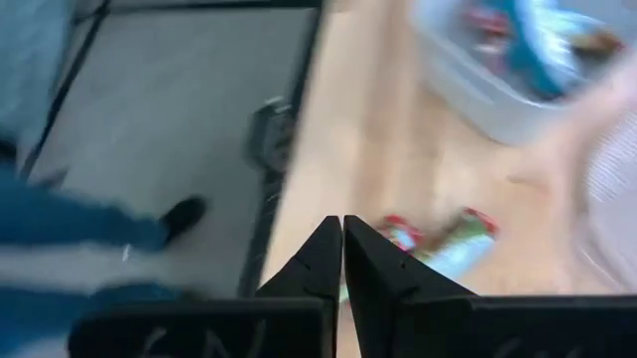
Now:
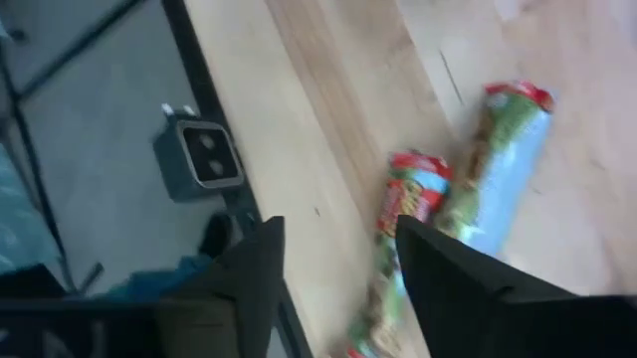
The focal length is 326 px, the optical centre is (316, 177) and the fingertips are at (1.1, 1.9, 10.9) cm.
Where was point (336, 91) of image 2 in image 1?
[377, 157]
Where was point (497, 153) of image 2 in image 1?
[452, 243]
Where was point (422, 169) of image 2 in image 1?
[404, 229]
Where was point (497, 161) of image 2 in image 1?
[449, 248]
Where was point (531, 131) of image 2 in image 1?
[477, 243]
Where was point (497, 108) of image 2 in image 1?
[464, 220]
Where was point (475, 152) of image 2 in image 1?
[440, 236]
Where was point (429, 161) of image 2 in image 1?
[410, 228]
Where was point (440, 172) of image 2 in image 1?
[413, 237]
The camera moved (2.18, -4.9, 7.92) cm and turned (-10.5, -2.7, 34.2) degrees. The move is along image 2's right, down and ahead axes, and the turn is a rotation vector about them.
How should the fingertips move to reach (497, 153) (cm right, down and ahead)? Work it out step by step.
Same point in image 1: (452, 243)
Lens distortion: small
Corrected for the turn = (452, 243) rotated by (10.5, 2.7, -34.2) degrees = (467, 93)
Shift in y = 93 - 153 = -60 px
Pixels from centre = 93 - 177 = -84 px
Depth = (focal length * move down - pixels from centre * move ahead) / shift = (326 * (-4.9) - (-84) * 7.92) / (-60) = (-1597.4 - (-665.28)) / (-60) = -932.12 / (-60) = 15.5 cm
Right of the camera = (x - centre x) * depth / focal length = (497 - 316) * 15.5 / 326 = 8.6 cm
Down from the camera = (y - centre y) * depth / focal length = (153 - 177) * 15.5 / 326 = -1.1 cm
From the fingertips = (right, down, depth) - fingertips = (8.6, -1.1, 15.5) - (1.1, 1.9, 10.9) = (7.5, -3.0, 4.6) cm
Between the fingers? no
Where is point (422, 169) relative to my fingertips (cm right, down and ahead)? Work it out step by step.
Same point in image 1: (404, 229)
Lens distortion: small
Corrected for the turn = (404, 229) rotated by (10.5, 2.7, -34.2) degrees = (417, 109)
Shift in y = 109 - 169 = -60 px
Pixels from centre = 109 - 177 = -68 px
Depth = (focal length * move down - pixels from centre * move ahead) / shift = (326 * (-4.9) - (-68) * 7.92) / (-60) = (-1597.4 - (-538.56)) / (-60) = -1058.84 / (-60) = 17.6 cm
Right of the camera = (x - centre x) * depth / focal length = (422 - 316) * 17.6 / 326 = 5.7 cm
Down from the camera = (y - centre y) * depth / focal length = (169 - 177) * 17.6 / 326 = -0.4 cm
From the fingertips = (right, down, depth) - fingertips = (5.7, -0.4, 17.6) - (1.1, 1.9, 10.9) = (4.6, -2.3, 6.7) cm
Between the fingers? no
